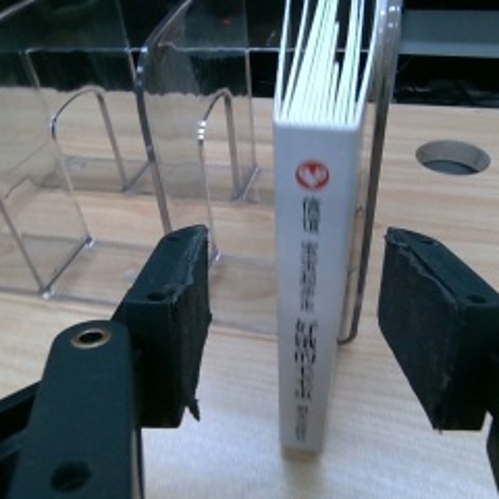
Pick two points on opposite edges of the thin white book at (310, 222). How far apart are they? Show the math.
Real size ≈ 1.7 cm
Edges: (278, 219), (352, 227)
Size in the image = √((352 - 278)² + (227 - 219)²) = 74 px
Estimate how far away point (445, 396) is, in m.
0.08
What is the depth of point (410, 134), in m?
0.35
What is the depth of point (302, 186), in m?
0.09
